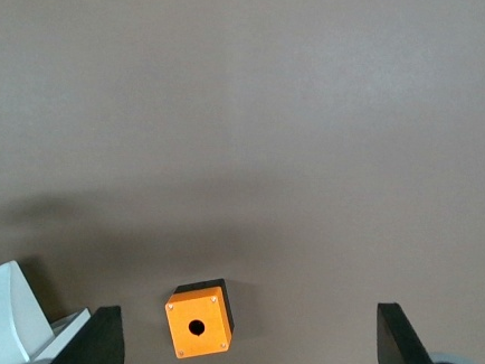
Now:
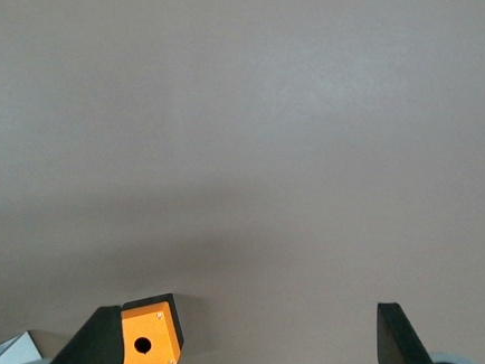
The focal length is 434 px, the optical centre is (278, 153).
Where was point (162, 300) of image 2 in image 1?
[215, 285]
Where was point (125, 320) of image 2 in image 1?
[180, 302]
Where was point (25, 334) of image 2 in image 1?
[85, 310]
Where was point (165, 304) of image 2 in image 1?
[218, 288]
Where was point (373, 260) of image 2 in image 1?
[426, 255]
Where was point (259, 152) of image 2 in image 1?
[314, 143]
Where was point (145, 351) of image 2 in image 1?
[199, 333]
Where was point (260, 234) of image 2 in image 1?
[313, 224]
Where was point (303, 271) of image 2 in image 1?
[354, 263]
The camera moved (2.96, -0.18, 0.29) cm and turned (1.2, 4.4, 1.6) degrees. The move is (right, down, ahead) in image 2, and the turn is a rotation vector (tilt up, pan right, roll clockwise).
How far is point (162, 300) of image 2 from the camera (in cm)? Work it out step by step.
Match in image 1: (215, 285)
Lens distortion: small
Corrected for the turn = (215, 285) rotated by (-1.2, -4.4, -1.6) degrees = (184, 299)
Parallax in x = 184 - 162 = 22 px
Pixels from centre = 184 - 278 = -94 px
Depth = (focal length × move right - pixels from centre × move ahead) / parallax = (434 × 2.96 - (-94) × 0.29) / 22 = (1284.64 - (-27.26)) / 22 = 1311.9 / 22 = 59.6 cm
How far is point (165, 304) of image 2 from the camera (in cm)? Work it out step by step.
Match in image 1: (218, 288)
Lens distortion: small
Corrected for the turn = (218, 288) rotated by (-1.2, -4.4, -1.6) degrees = (187, 302)
Parallax in x = 187 - 165 = 22 px
Pixels from centre = 187 - 278 = -91 px
Depth = (focal length × move right - pixels from centre × move ahead) / parallax = (434 × 2.96 - (-91) × 0.29) / 22 = (1284.64 - (-26.39)) / 22 = 1311.03 / 22 = 59.6 cm
